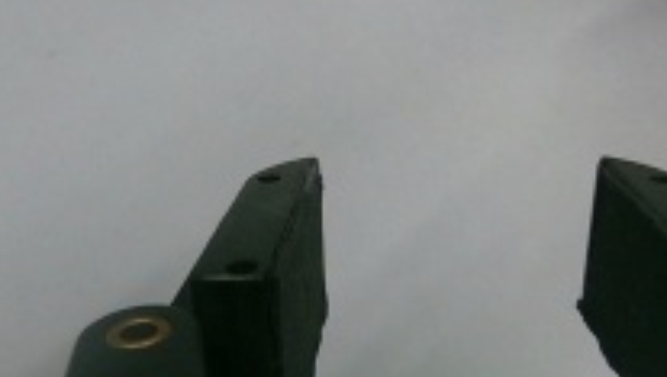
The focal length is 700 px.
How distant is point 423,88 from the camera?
0.620ft

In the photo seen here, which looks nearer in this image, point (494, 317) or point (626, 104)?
point (494, 317)

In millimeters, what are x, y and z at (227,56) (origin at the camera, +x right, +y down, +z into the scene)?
(-26, -33, 187)

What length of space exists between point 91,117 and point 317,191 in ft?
0.264

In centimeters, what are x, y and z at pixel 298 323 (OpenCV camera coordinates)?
(-0.4, 1.8, 9.2)

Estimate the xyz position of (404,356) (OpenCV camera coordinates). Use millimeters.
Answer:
(16, 37, 151)

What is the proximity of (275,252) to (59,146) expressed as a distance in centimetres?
10.1

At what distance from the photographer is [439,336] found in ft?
0.505

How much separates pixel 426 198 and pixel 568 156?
4.3 cm

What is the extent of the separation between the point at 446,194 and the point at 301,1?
0.069 metres

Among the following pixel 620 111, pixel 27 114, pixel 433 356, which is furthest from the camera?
pixel 620 111

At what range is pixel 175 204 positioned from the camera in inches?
6.45

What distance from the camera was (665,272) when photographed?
0.080 m

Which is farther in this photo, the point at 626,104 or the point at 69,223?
the point at 626,104

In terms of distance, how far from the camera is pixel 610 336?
9.6 centimetres

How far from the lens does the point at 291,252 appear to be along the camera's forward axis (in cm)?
9.0

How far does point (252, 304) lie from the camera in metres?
0.080

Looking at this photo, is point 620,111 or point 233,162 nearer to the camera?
point 233,162

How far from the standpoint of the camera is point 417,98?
18.7cm

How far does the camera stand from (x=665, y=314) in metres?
0.079

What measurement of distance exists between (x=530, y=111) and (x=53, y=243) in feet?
0.402

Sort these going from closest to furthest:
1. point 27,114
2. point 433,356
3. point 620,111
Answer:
1. point 433,356
2. point 27,114
3. point 620,111

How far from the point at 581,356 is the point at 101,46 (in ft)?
0.455
